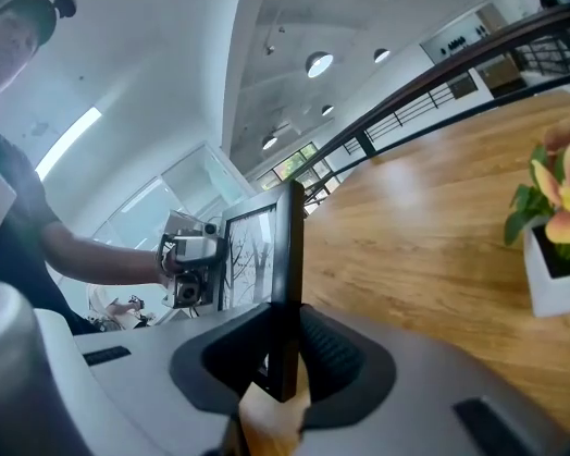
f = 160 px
Find the distance between the spot at <178, 286> and the camera. Reply in plain English.
=> I'd say 7.9 inches.
Say which is nearer to the lens: the spot at <407, 329> or the spot at <323, 87>. Reply in plain English.
=> The spot at <407, 329> is nearer.
What's the distance to the spot at <149, 161> from the camera position? Reply in plain English.
=> Looks like 79.4 inches.
Checking: how far is the spot at <260, 245> from my camera right now? Reply in plain English.
=> Roughly 5.0 inches.
Estimate the distance from the camera to the spot at <275, 138>. Reply in plain English.
=> It's about 183.8 inches away.
Estimate the distance from the camera to the spot at <289, 346>. Reply in plain English.
=> Depth: 3.9 inches.
I need the actual distance from the spot at <323, 87> to the spot at <407, 329>, not the on-screen one. Reply in plain English.
=> roughly 242.1 inches
